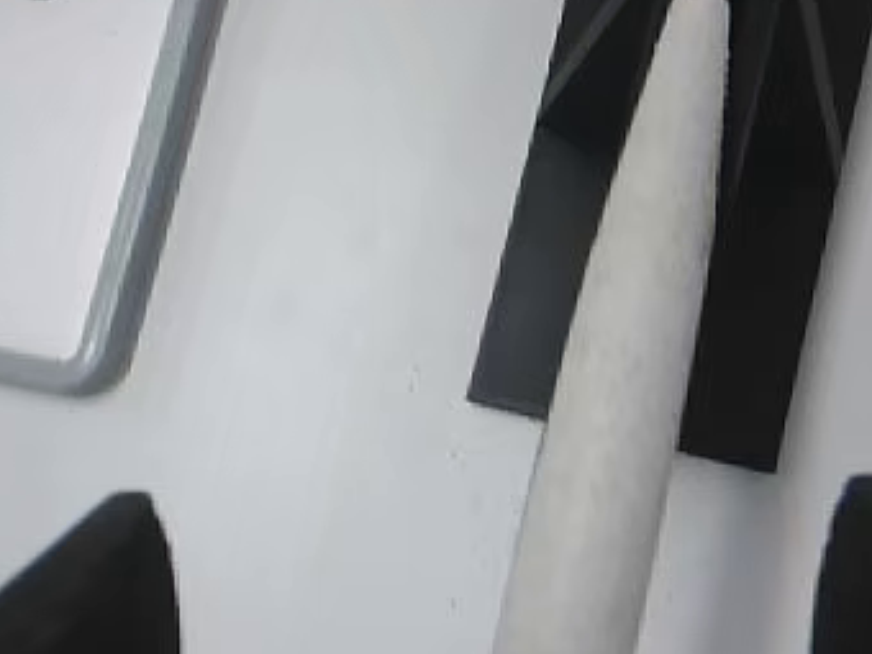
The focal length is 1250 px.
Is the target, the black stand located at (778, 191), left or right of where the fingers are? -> Right for the black stand located at (778, 191).
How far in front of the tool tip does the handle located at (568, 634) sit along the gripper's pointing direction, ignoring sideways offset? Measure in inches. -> 1.3in.
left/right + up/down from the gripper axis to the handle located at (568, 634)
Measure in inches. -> The in-plane displacement from the gripper axis to the handle located at (568, 634) amounts to 0.4in to the right and 1.3in down.
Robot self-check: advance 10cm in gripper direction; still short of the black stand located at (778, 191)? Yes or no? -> yes
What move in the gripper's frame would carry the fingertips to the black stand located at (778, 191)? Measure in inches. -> Go 2.8in to the right, 1.0in down and 7.7in forward.
